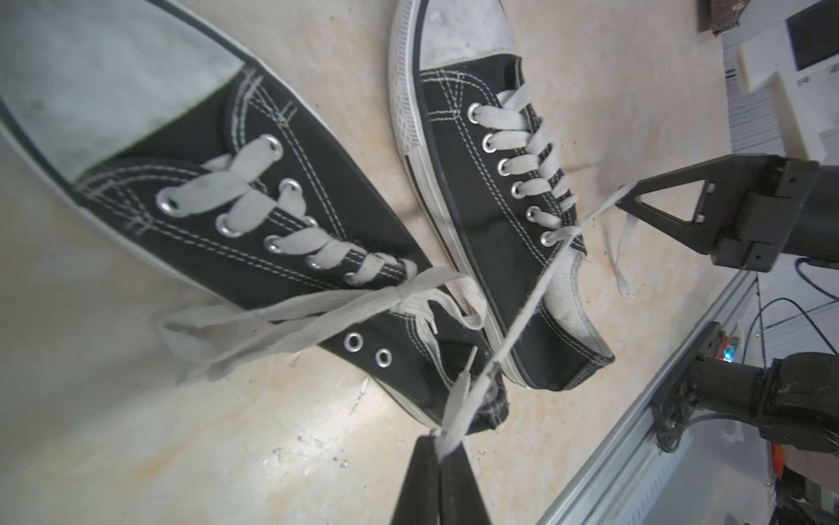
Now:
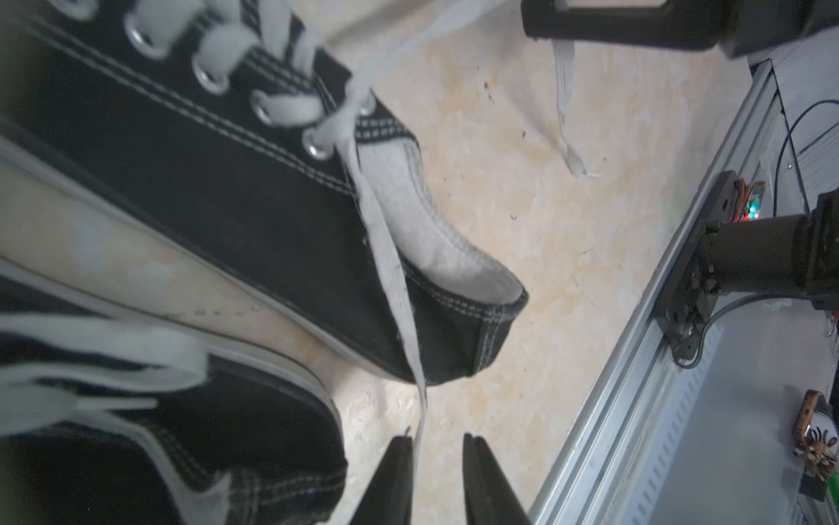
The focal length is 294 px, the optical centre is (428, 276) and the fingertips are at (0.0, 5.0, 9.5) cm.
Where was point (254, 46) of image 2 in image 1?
[549, 191]
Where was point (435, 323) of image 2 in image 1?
[550, 351]
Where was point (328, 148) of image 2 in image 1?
[552, 242]
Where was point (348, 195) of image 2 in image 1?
[542, 265]
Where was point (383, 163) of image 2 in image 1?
[563, 257]
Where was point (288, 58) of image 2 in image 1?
[559, 201]
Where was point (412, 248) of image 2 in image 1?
[555, 305]
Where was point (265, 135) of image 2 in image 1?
[525, 225]
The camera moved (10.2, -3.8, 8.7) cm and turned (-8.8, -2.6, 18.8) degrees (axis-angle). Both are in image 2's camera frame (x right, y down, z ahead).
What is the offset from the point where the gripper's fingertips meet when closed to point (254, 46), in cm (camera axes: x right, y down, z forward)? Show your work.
Same point in image 1: (549, 191)
Lens distortion: small
Without the rotation = (549, 191) rotated by (8.8, 2.6, -18.8) degrees = (529, 97)
Parallax in x = 529 − 254 = 275 px
Pixels from centre = 529 − 428 = 101 px
Depth = (focal length × move right − pixels from centre × move ahead) ÷ parallax = (294 × 10.2 − 101 × 8.7) ÷ 275 = (2998.8 − 878.7) ÷ 275 = 2120.1 ÷ 275 = 7.7 cm
Right of the camera ≈ -4.6 cm
Down from the camera ≈ -5.7 cm
From the fingertips = (right, down, depth) − fingertips = (-4.6, -5.7, 7.7) − (0.0, 5.0, 9.5) = (-4.6, -10.7, -1.8) cm
Between the fingers? no
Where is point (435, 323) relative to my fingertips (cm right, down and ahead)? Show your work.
Same point in image 1: (550, 351)
Lens distortion: small
Without the rotation = (550, 351) rotated by (8.8, 2.6, -18.8) degrees = (574, 261)
Parallax in x = 574 − 435 = 139 px
Pixels from centre = 574 − 428 = 146 px
Depth = (focal length × move right − pixels from centre × move ahead) ÷ parallax = (294 × 10.2 − 146 × 8.7) ÷ 139 = (2998.8 − 1270.2) ÷ 139 = 1728.6 ÷ 139 = 12.4 cm
Right of the camera ≈ 0.3 cm
Down from the camera ≈ 1.8 cm
From the fingertips = (right, down, depth) − fingertips = (0.3, 1.8, 12.4) − (0.0, 5.0, 9.5) = (0.3, -3.2, 2.9) cm
Between the fingers? no
